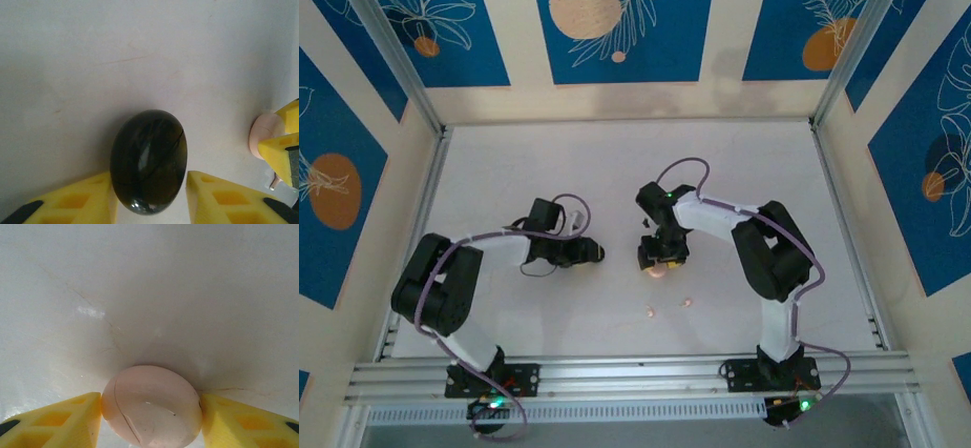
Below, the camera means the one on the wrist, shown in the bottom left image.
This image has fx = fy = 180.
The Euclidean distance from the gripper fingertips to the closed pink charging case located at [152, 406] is 0.020 meters.
